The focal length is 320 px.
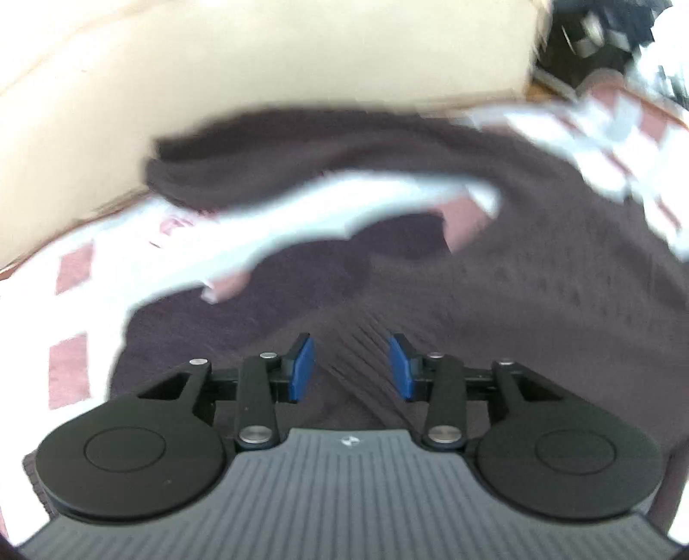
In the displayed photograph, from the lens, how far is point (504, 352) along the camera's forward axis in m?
0.213

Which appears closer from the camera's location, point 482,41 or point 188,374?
point 188,374

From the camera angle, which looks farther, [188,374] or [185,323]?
[185,323]

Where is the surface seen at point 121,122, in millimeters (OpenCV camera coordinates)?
(-307, -212, 312)

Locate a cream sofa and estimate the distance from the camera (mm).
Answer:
(302,56), 361 mm

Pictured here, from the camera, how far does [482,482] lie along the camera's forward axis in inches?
1.86

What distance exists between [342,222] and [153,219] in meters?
0.231

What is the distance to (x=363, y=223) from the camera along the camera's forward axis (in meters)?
0.304

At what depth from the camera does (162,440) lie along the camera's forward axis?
53 millimetres

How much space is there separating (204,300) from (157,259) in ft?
0.307

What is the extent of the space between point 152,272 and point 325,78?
352 mm

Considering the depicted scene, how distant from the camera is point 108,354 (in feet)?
0.731

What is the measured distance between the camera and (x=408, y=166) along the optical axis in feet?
1.152

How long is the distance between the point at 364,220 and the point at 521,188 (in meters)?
0.194

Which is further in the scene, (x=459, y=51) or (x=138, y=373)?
(x=459, y=51)

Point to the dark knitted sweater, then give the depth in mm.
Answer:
(538, 267), 261 mm

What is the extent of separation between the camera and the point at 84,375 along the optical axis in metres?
0.208

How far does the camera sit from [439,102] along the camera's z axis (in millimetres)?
495

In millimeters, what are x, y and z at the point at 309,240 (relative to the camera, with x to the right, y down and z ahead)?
(-36, -36, 292)
